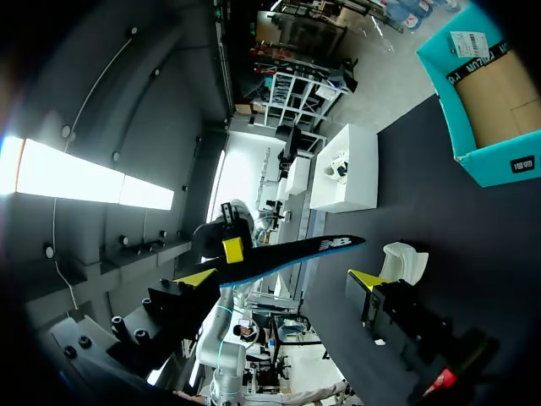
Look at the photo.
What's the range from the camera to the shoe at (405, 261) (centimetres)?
31.3 cm

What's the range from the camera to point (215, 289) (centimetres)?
9.7 cm

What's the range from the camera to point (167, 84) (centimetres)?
217.3 cm

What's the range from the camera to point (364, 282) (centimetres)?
8.3 cm

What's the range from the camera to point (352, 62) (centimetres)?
238.3 cm

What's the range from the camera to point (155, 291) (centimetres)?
6.4 cm

